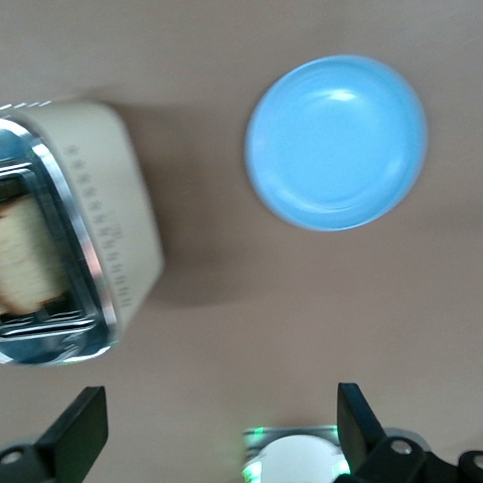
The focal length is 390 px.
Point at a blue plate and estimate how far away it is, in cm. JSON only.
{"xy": [336, 141], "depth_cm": 46.0}
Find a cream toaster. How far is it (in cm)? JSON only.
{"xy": [117, 226], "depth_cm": 39.9}
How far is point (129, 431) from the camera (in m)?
0.68
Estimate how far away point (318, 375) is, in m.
0.61
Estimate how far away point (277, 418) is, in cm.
64.6
